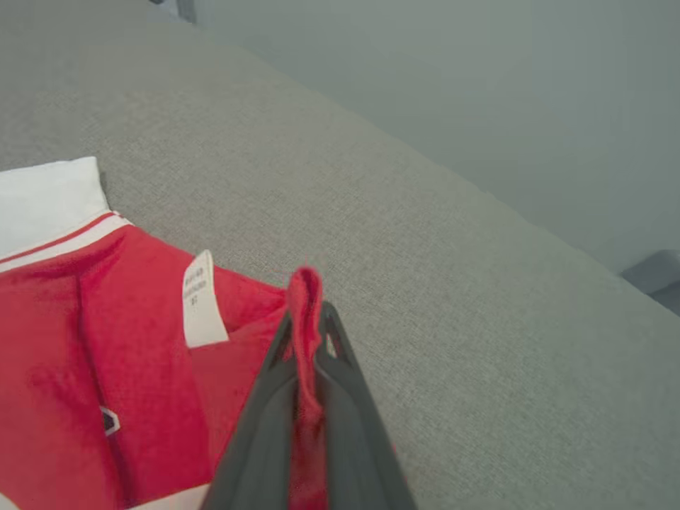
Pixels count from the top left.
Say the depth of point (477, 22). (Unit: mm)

468 millimeters.

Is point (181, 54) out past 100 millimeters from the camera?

Yep.

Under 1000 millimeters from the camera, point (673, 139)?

Yep.

